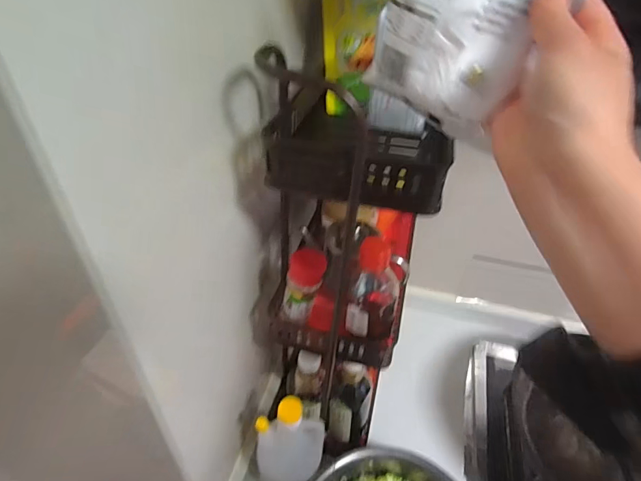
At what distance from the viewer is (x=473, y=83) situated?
248 millimetres

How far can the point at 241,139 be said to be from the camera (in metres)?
0.38

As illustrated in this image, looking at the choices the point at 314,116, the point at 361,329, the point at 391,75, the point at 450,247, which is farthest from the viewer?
the point at 450,247

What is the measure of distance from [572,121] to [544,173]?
0.086ft

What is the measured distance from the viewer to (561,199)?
18.9 cm

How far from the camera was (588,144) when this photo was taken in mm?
179

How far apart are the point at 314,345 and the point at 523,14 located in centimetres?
38.0

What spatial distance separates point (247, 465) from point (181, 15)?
60.4 centimetres

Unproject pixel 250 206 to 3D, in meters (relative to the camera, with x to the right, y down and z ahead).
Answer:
(-0.078, -0.038, 0.448)

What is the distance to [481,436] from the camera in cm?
68.8

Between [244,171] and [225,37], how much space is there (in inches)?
4.86

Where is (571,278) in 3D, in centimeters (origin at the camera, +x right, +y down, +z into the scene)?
(12.7, 1.9, 19.3)

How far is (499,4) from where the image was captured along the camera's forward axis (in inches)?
8.89

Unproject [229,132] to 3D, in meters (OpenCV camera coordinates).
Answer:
(-0.082, -0.097, 0.362)

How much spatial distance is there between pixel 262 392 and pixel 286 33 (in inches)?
21.46

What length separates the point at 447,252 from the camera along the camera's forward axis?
88.5 centimetres

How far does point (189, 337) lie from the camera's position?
1.267 feet

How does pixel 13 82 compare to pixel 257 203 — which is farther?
pixel 257 203

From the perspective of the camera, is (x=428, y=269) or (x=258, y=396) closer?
(x=258, y=396)

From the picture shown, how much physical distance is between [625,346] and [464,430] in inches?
24.47

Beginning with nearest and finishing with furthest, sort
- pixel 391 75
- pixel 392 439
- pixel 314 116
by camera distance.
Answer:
1. pixel 391 75
2. pixel 314 116
3. pixel 392 439

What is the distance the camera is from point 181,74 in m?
0.30

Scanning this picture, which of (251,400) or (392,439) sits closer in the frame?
(251,400)
